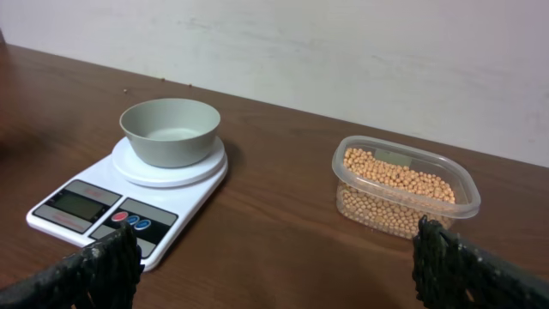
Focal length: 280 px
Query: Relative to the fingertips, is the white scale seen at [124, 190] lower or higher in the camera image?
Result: Higher.
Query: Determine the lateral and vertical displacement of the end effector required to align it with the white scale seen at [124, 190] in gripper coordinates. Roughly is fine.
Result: Left by 17 centimetres / down by 10 centimetres.
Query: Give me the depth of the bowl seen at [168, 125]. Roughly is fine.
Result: 39 centimetres.
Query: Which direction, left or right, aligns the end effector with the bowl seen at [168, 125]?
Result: Left.
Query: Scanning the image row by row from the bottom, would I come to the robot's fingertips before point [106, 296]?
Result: No.
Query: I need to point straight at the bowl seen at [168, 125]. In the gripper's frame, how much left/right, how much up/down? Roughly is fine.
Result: Left by 15 centimetres / down by 6 centimetres.
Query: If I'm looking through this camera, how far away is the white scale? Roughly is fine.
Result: 31 centimetres.
